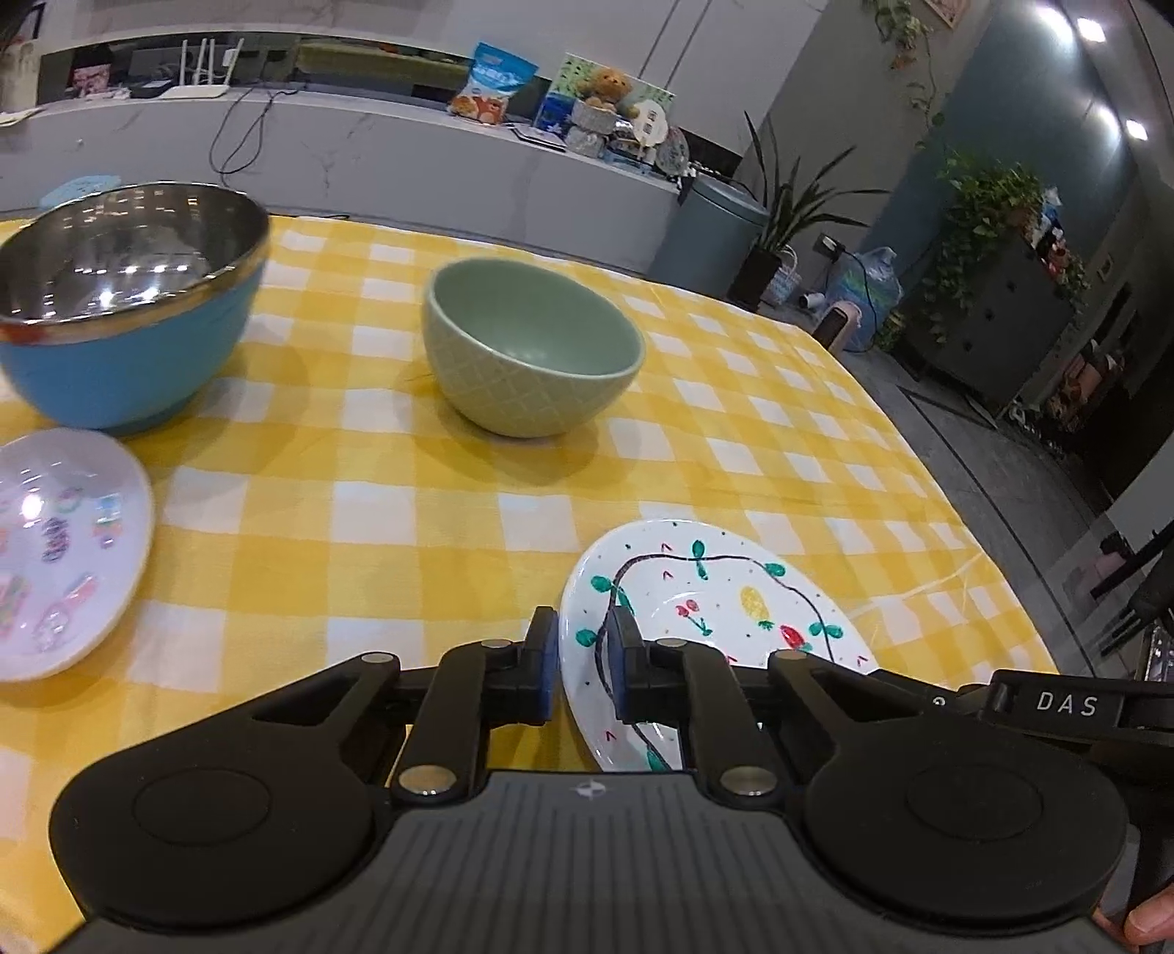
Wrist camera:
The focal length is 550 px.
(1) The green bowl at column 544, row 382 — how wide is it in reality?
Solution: 3.3 inches.
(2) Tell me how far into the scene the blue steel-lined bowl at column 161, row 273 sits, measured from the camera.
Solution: 6.3 inches.
